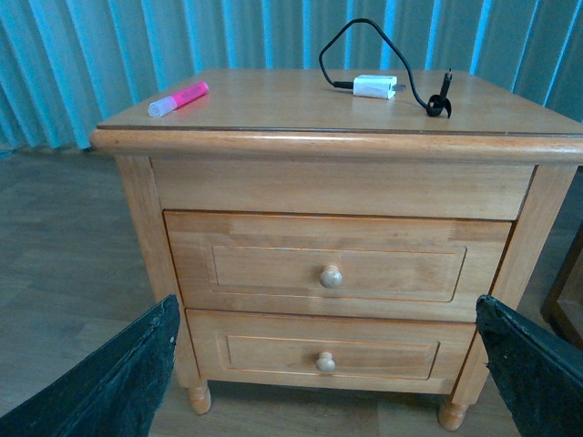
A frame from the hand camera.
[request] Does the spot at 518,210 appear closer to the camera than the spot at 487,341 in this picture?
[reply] no
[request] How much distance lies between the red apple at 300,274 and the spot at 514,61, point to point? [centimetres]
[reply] I don't see a red apple.
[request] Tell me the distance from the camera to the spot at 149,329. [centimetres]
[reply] ~8.2 cm
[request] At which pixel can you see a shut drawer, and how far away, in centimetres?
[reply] 332,268, 40.5 cm
